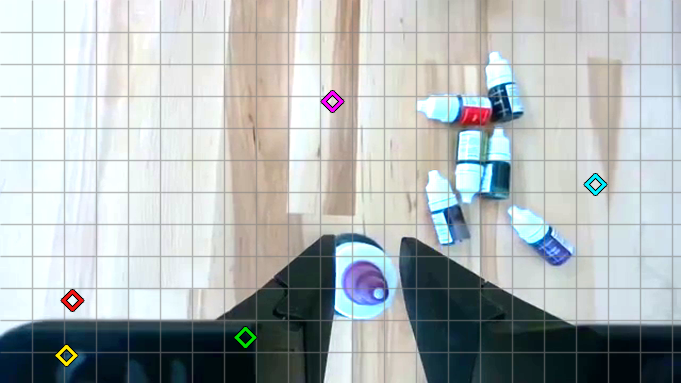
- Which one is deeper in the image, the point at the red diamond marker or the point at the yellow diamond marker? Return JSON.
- {"estimate": "point at the red diamond marker"}
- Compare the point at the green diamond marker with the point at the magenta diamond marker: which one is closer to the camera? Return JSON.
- {"estimate": "point at the green diamond marker"}
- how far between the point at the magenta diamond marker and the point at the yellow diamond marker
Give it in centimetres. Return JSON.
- {"estimate_cm": 20.8}
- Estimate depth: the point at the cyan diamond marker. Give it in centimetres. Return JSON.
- {"estimate_cm": 25.2}
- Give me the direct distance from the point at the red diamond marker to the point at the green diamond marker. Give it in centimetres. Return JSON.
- {"estimate_cm": 21.3}
